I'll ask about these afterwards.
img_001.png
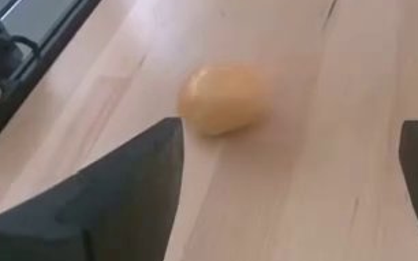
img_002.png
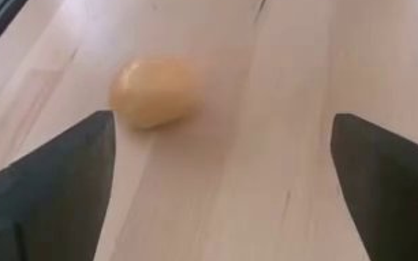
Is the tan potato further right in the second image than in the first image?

No

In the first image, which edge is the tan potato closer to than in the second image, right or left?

Right

